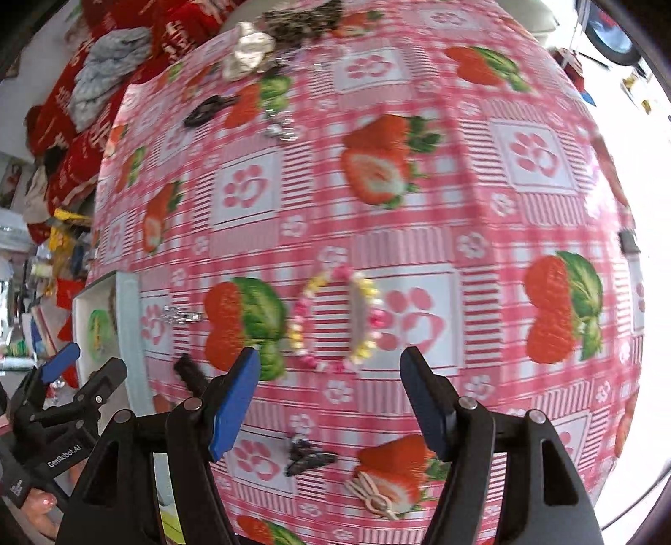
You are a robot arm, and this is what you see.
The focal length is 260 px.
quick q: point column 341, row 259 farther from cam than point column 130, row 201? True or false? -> false
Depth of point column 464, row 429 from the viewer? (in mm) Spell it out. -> fifty-nine millimetres
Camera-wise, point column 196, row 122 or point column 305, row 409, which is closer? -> point column 305, row 409
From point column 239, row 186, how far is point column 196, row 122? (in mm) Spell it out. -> one hundred forty-four millimetres
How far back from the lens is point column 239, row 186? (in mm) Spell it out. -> two hundred seventeen millimetres
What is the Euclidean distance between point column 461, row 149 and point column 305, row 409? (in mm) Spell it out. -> two hundred twenty-nine millimetres
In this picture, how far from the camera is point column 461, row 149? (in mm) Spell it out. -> one hundred sixty-six millimetres
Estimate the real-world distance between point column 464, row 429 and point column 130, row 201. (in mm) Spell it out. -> four hundred thirty-one millimetres
